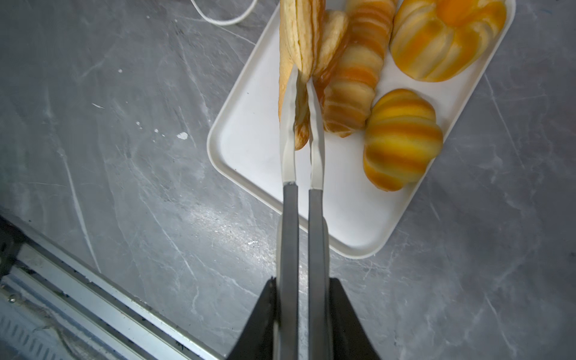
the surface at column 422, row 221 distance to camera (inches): 8.4
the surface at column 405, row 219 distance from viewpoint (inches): 8.5
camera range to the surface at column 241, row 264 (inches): 9.2
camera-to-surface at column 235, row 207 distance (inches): 9.3
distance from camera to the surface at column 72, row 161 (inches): 10.3
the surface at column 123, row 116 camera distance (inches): 10.1
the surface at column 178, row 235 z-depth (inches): 9.6
